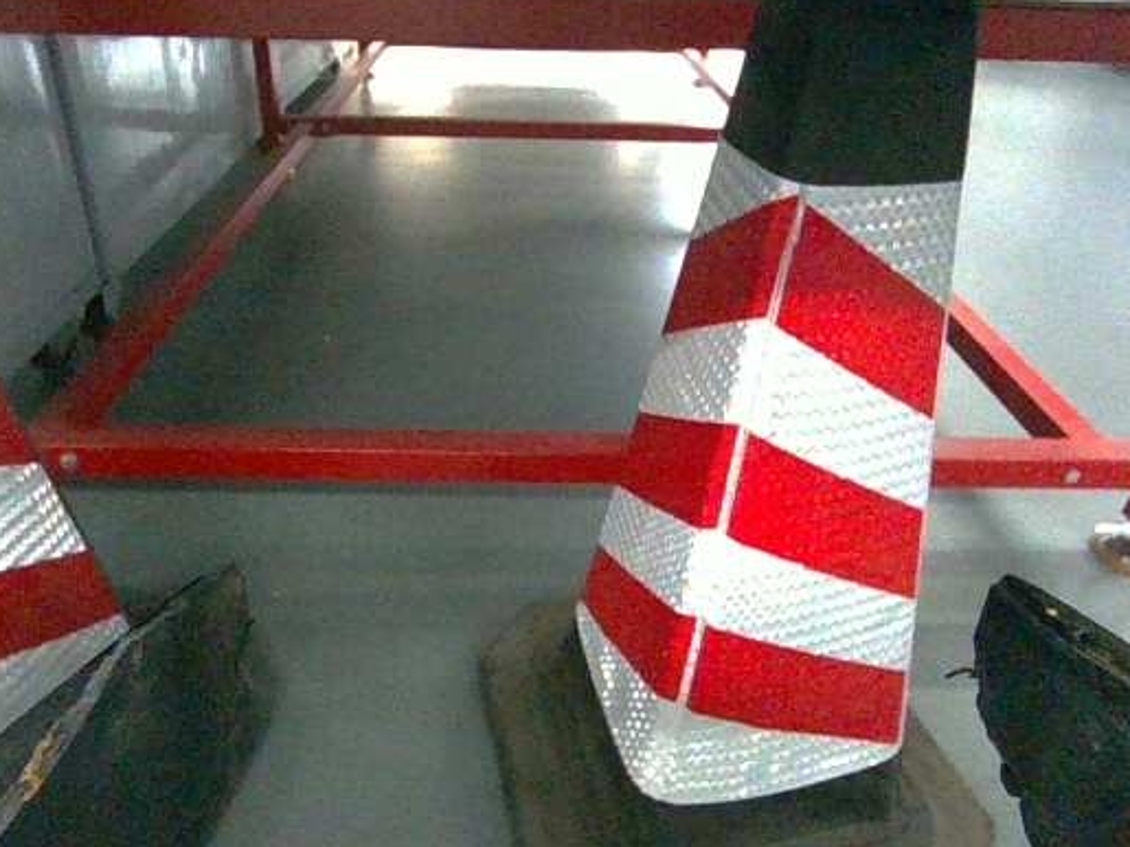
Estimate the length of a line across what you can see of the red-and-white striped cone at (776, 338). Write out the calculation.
Actual size ≈ 16.3 cm
Edges: (665, 327), (940, 356)
Size in the image = √((940 - 665)² + (356 - 327)²) = 277 px
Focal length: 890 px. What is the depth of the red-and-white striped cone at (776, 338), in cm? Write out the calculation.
Distance = focal length · actual size / size in the image = 890 · 16.3 / 277 = 52.4 cm
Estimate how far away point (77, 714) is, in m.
0.074
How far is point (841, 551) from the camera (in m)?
0.540
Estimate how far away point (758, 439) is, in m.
0.495
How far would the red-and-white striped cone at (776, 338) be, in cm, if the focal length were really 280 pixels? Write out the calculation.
Distance = focal length · actual size / size in the image = 280 · 16.3 / 277 = 16.5 cm
